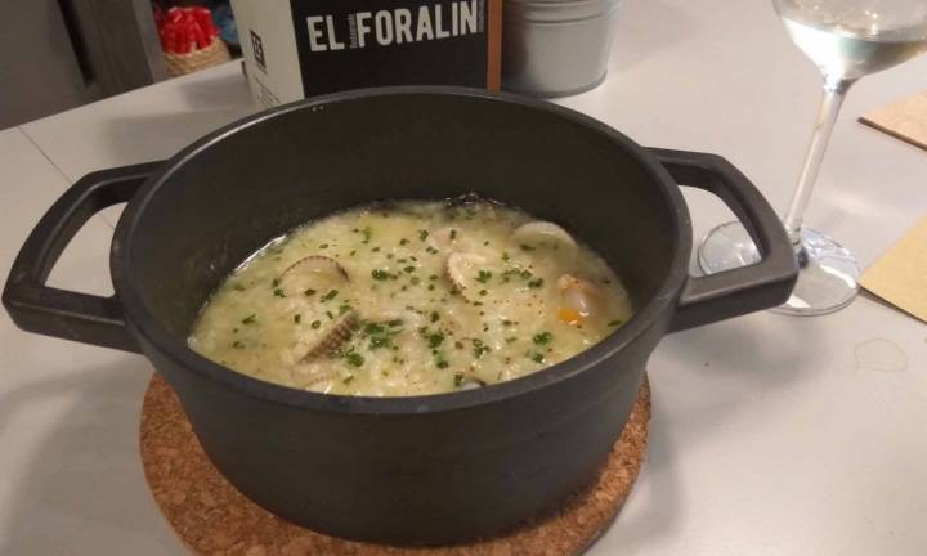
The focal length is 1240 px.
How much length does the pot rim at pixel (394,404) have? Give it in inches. About 7.6 inches.
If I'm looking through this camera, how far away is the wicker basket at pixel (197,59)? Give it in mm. Its depth is about 1107 millimeters.
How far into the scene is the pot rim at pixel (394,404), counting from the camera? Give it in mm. 397 millimeters from the camera.
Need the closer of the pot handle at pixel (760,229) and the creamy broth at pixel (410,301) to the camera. It looks like the pot handle is nearer.
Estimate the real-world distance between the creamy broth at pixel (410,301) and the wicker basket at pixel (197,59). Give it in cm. Just about 64.2 centimeters.
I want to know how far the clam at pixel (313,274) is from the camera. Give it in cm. About 54.6 centimeters.
